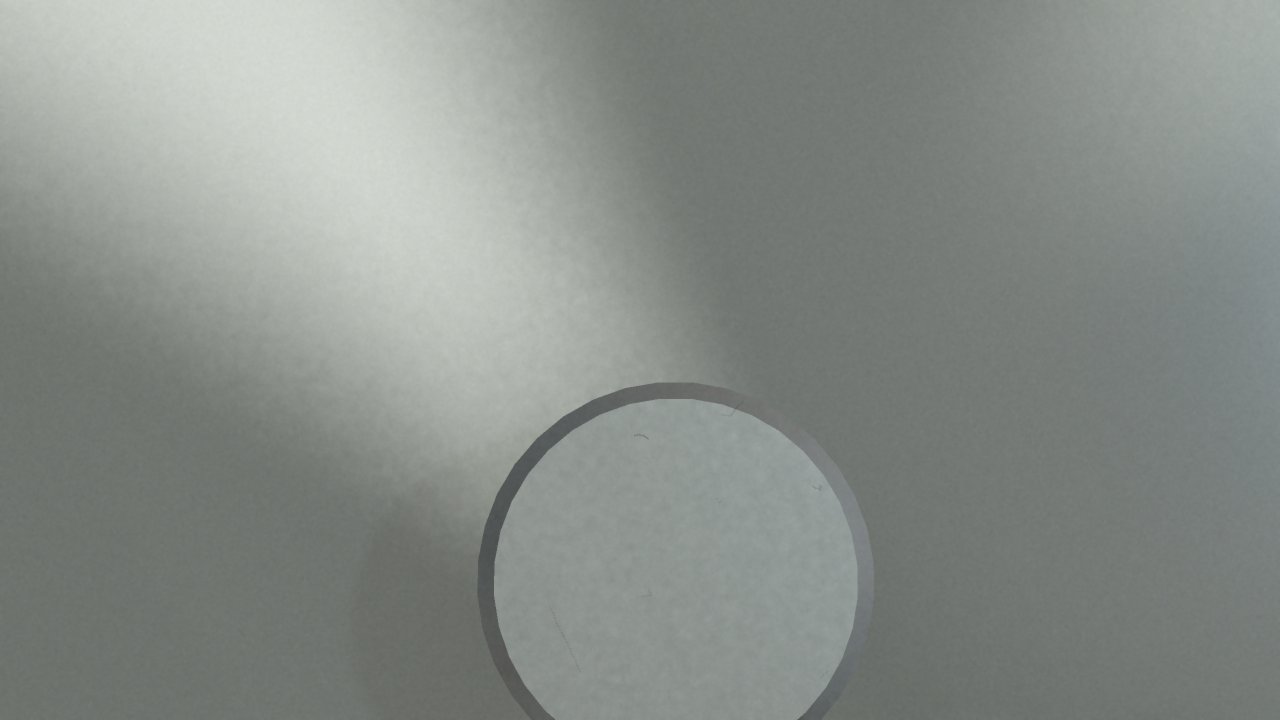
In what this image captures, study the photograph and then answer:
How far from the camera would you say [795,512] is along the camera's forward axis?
31.0 cm

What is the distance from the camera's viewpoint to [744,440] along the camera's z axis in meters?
0.312

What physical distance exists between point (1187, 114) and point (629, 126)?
5.34 inches

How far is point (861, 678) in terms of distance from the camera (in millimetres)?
340

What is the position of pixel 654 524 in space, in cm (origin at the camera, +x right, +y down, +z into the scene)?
(0.3, 3.5, 31.1)

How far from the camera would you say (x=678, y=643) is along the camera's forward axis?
30.7 cm

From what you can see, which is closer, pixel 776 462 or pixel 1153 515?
pixel 776 462

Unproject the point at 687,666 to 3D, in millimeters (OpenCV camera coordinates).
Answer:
(10, 64, 307)

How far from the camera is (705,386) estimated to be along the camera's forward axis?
0.318 meters

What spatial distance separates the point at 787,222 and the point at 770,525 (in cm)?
8.2

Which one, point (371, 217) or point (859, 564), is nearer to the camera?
point (859, 564)

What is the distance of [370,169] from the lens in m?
0.357

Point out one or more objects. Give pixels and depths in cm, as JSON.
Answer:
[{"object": "can", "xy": [675, 564], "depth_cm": 30.9}]

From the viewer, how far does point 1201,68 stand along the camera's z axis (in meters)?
0.357

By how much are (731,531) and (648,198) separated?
9.0cm

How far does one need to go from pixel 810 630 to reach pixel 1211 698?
10.3 cm

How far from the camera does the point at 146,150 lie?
14.14 inches
